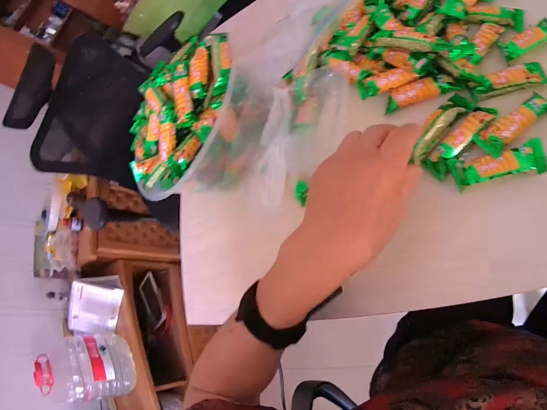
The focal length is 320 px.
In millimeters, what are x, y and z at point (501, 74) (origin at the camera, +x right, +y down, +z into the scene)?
(204, -134, 223)

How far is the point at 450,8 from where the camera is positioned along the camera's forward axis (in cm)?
25.5

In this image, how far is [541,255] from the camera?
19.7 cm

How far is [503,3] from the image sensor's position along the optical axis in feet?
0.782

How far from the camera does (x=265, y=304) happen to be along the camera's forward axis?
238mm

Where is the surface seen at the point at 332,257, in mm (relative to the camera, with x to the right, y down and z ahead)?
(42, 37, 220)

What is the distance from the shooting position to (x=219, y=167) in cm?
41.2

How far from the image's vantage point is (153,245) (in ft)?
3.847

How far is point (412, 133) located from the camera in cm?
22.8

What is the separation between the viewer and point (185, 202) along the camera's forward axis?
525 mm

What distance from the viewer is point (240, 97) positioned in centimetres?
36.7

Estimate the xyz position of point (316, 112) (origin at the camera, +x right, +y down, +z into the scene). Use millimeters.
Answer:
(47, -111, 364)
